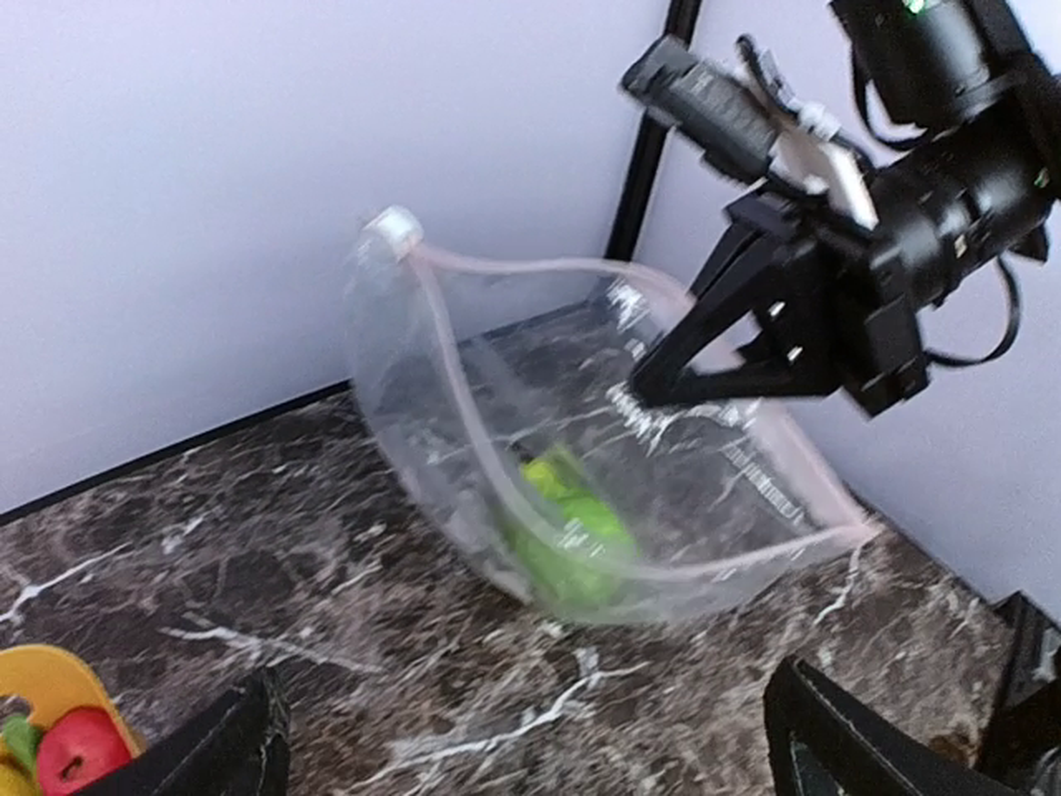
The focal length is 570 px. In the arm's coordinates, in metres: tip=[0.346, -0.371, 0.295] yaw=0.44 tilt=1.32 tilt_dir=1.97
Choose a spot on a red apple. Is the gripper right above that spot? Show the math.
Red apple: pixel (83, 747)
Spot straight below the gripper: below the picture
Error right in the picture ~ -0.215 m
Error up in the picture ~ 0.006 m
Picture right, in the arm's axes = (cos(yaw), sin(yaw)) = (cos(0.44), sin(0.44)) = (0.905, 0.426)
Picture up, in the arm's axes = (-sin(yaw), cos(yaw)) = (-0.426, 0.905)
Move = error right * picture right + error up * picture up = -0.215 * (0.905, 0.426) + 0.006 * (-0.426, 0.905) = (-0.197, -0.086) m
Goal = tip + move = (0.346, -0.371) + (-0.197, -0.086) = (0.149, -0.457) m
Length of the move = sqrt((-0.197)**2 + (-0.086)**2) = 0.215 m
Lined up (within 0.02 m)? 0.215 >= 0.02, so no
